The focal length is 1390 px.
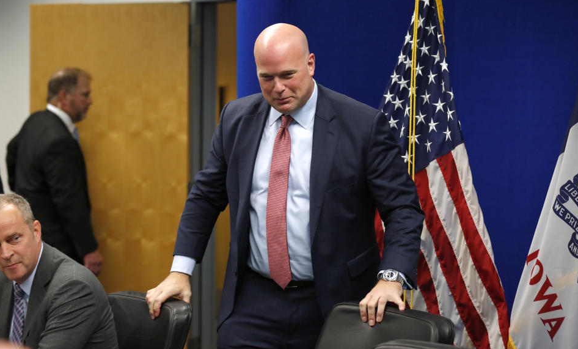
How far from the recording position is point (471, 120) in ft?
21.6

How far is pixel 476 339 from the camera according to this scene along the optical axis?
598 cm

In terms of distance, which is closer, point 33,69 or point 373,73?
point 373,73

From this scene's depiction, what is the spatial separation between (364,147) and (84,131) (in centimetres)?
483

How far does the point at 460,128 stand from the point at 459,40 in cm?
68

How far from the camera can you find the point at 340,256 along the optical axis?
406 cm

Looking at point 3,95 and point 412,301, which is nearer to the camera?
point 412,301

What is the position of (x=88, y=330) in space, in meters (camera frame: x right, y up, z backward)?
(-0.58, -0.45, -4.04)

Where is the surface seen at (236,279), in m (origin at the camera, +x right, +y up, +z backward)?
(-0.16, -0.31, -4.15)

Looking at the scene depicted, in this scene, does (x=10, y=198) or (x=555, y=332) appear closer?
(x=10, y=198)

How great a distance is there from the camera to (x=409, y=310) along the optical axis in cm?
356

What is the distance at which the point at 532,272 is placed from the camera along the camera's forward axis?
5.67 metres

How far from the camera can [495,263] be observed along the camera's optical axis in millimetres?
6569

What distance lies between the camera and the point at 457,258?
595cm

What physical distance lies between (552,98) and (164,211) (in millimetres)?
3099

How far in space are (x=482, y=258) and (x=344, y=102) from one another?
6.13 ft

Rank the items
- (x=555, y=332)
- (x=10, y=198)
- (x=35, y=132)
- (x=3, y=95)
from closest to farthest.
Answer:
(x=10, y=198) → (x=555, y=332) → (x=35, y=132) → (x=3, y=95)

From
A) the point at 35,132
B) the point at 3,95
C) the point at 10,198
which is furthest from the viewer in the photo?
the point at 3,95

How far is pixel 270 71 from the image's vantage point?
386cm

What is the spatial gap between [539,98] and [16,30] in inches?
182

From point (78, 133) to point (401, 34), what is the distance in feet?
8.96

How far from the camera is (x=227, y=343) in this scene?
13.6ft

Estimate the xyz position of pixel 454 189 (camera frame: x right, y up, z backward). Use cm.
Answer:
(71, -7, -595)
